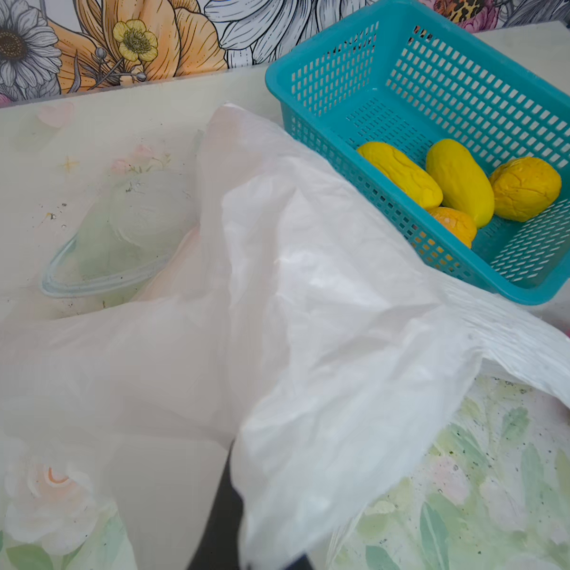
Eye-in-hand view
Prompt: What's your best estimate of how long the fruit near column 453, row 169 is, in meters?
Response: 0.116

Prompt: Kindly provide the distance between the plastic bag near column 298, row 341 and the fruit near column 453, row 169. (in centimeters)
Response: 42.7

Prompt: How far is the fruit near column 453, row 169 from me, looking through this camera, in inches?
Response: 15.6

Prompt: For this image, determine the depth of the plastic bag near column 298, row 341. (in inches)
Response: 2.7

